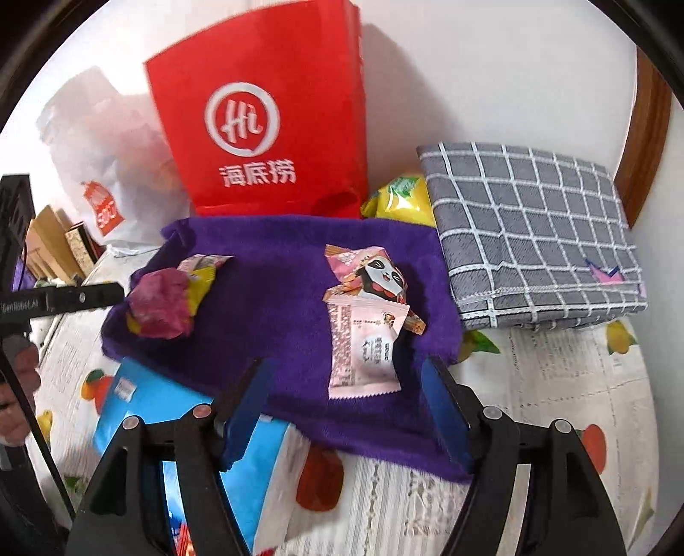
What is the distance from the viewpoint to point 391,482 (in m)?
0.142

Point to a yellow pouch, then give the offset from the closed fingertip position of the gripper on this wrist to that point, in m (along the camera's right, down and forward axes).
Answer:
(404,201), offset (0.062, -0.134, 0.144)

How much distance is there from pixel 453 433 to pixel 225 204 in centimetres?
33.0

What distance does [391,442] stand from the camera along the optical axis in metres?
0.135

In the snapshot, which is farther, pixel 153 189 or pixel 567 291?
pixel 153 189

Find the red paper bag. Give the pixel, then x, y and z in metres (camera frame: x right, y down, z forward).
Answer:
(274, 128), at (-0.070, -0.155, 0.210)

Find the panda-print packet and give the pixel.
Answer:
[376, 274]

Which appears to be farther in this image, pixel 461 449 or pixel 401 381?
pixel 401 381

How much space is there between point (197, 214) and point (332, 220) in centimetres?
19.5

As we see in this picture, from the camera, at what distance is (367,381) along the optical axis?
0.177 metres

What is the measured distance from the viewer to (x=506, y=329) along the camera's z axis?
0.689 feet

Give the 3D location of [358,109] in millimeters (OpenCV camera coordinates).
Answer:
(10, -178, 214)

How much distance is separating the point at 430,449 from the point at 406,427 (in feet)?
0.117

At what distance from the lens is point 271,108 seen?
0.193m

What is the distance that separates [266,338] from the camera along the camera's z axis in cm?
22.1

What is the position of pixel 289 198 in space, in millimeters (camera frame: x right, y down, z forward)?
(-64, -102, 273)

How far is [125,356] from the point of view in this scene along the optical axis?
0.152 meters

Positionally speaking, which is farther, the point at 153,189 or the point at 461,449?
the point at 153,189

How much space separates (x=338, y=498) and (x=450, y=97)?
0.427 m

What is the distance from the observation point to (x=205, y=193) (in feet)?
0.927
